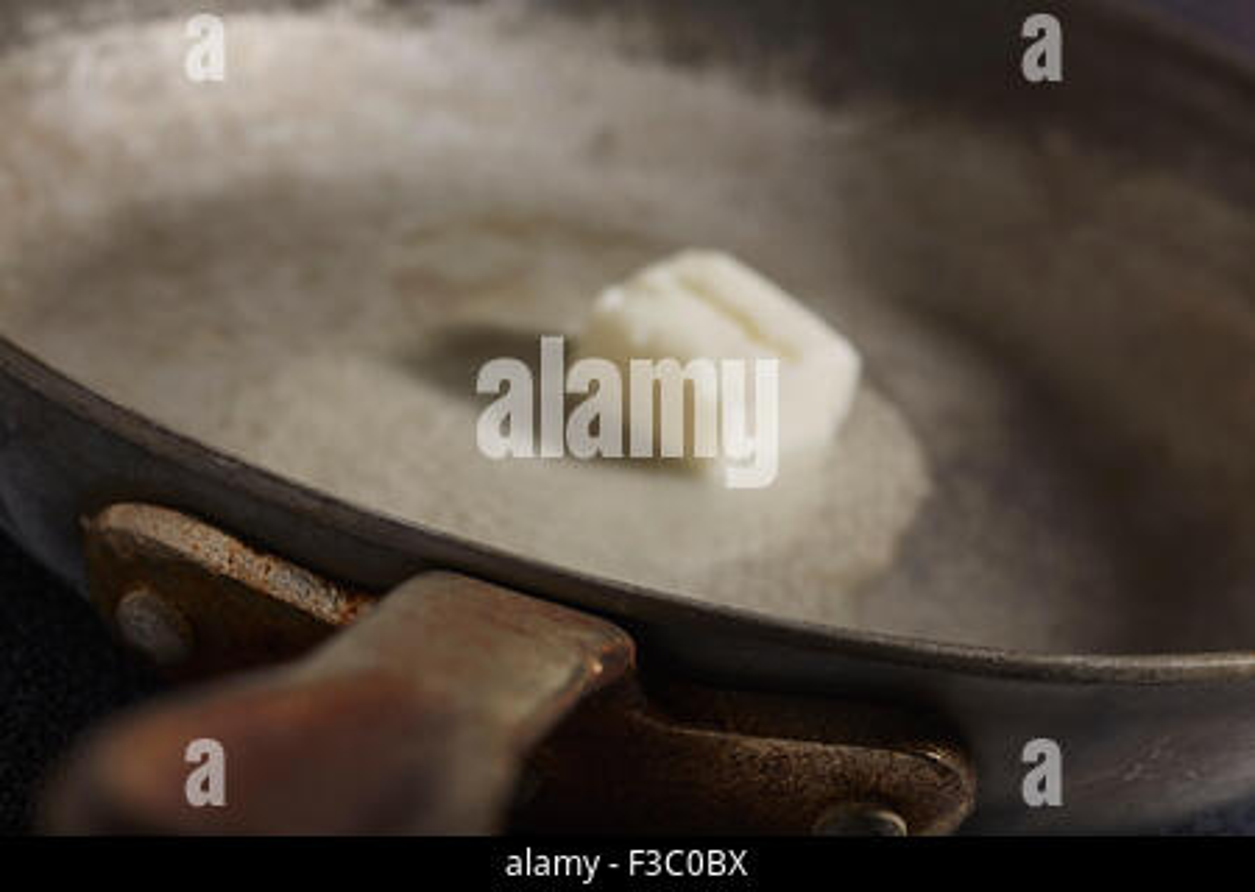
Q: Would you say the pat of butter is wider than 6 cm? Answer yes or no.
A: No.
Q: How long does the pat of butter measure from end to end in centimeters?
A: I'd guess 3.6 cm.
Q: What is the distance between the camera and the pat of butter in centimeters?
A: Somewhere near 34.9 cm.
